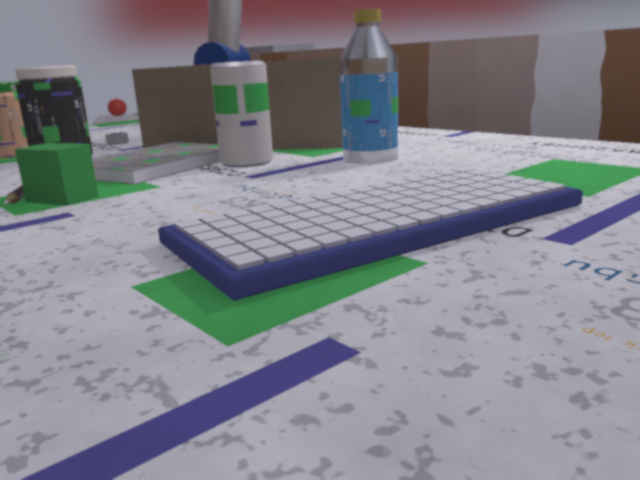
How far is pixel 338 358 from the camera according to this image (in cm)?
24.7

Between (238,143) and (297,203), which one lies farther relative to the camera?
(238,143)

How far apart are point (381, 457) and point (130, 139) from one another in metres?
0.94

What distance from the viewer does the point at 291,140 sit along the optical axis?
808 mm

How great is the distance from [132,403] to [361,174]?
1.429 feet

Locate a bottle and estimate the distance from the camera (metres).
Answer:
(369,93), 0.649 metres

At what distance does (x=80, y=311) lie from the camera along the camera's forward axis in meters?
0.31

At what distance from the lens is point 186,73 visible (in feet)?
2.63

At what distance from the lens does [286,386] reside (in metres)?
0.23

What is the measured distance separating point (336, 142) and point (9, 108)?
1.610ft

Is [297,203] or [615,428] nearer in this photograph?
[615,428]

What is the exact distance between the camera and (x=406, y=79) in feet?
3.90

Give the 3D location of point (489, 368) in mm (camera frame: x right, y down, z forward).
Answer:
(69, 52, 233)

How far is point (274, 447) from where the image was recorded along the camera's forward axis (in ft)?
0.63

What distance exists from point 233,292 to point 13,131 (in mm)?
718

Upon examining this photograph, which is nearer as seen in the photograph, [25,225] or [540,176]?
[25,225]

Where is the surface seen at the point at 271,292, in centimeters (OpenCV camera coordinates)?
(-2.7, 2.9, 32.0)

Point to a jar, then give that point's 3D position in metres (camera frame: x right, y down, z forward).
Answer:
(52, 105), at (-0.356, -0.179, 0.763)

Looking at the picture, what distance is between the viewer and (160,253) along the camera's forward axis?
0.40 meters
